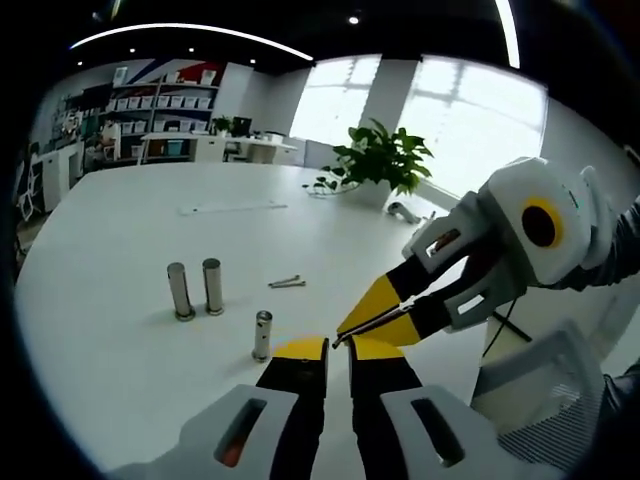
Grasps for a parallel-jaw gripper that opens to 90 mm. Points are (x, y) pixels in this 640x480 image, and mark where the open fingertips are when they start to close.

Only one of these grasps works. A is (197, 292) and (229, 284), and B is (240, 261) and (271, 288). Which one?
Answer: A

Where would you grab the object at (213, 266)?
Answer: [[194, 287], [231, 286]]

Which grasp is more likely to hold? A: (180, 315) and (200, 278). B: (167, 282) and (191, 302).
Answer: B

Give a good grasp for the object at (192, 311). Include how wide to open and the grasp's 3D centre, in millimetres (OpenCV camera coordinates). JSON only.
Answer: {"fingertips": [[162, 294], [197, 288]], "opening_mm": 41, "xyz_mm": [-157, 47, 171]}

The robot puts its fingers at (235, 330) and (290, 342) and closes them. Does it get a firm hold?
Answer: Yes

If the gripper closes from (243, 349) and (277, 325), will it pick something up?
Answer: Yes

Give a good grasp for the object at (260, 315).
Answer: [[242, 335], [282, 340]]

